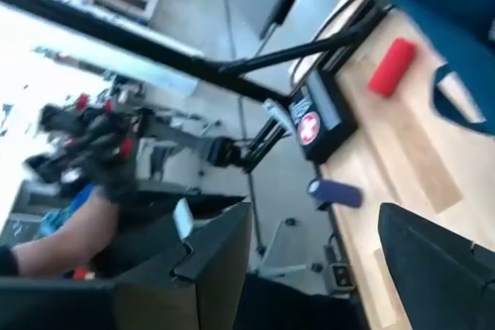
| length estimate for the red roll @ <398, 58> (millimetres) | 102 |
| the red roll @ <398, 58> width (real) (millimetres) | 44 |
